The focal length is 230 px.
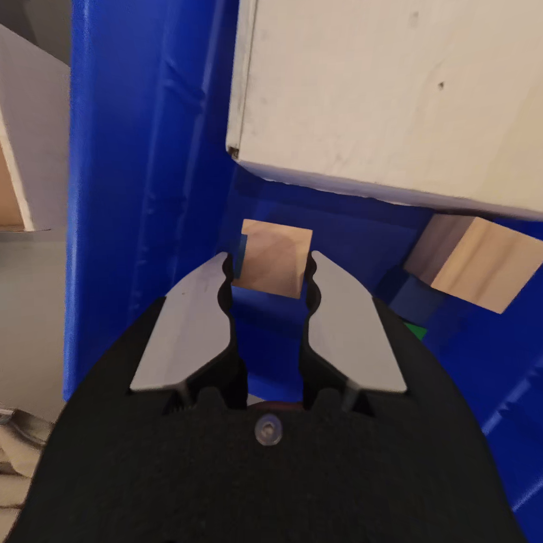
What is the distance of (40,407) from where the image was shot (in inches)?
10.28

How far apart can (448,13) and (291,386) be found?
0.602 feet

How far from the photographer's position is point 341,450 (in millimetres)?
46

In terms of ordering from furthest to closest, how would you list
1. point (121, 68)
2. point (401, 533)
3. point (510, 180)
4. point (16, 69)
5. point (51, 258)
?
point (51, 258) > point (16, 69) > point (510, 180) > point (121, 68) > point (401, 533)

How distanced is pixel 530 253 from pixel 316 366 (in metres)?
0.121

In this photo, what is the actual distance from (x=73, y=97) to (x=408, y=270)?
0.172 metres

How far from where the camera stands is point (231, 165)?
0.493ft

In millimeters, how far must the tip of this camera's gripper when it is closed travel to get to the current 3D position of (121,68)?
101

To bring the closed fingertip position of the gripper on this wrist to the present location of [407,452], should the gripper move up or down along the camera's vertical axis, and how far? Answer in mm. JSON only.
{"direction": "down", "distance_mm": 46}

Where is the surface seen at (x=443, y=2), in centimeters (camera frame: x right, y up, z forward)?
(5.9, 9.3, 7.9)

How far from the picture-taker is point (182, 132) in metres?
0.098

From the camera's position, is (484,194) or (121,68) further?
(484,194)

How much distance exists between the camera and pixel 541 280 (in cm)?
12.1

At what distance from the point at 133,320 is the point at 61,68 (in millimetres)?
174

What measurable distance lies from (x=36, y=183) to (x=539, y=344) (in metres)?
0.288

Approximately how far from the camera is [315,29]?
8.6 cm

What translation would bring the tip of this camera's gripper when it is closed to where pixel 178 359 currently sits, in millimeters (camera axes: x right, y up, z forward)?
(-27, -36, -75)

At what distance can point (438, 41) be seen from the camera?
82 millimetres

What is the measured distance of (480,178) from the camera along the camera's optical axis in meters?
0.090

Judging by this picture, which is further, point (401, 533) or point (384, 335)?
point (384, 335)

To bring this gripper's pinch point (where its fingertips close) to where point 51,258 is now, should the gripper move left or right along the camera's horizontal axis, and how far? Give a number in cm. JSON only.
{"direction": "left", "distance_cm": 19.5}

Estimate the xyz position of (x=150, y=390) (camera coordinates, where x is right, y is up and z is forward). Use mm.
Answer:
(-32, -31, 60)

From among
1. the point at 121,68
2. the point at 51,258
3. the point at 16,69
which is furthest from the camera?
the point at 51,258

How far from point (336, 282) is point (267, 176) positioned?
79mm

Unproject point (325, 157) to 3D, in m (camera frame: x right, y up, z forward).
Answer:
(0.023, 0.048, 0.097)

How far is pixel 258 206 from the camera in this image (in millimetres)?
162
